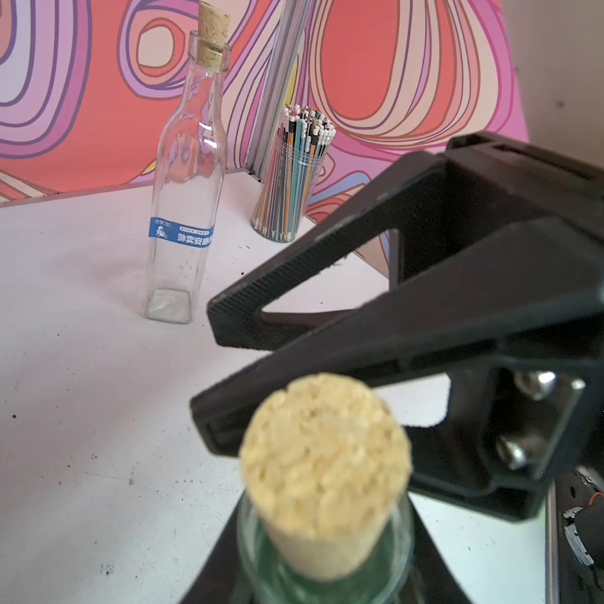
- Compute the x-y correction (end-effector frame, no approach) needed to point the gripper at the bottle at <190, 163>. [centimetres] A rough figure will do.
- The move is 11 cm to the left and 5 cm up.
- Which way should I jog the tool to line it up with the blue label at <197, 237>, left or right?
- The answer is left.
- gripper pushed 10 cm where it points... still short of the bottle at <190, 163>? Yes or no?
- Yes.
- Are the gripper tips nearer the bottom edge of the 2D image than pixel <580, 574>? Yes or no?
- No.
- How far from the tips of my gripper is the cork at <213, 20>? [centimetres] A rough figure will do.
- Roughly 29 cm.
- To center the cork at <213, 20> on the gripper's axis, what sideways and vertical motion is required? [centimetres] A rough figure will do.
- To center the cork at <213, 20> on the tool axis, the gripper moves 7 cm to the left and 14 cm up.
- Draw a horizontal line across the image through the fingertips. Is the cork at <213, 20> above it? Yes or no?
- Yes.
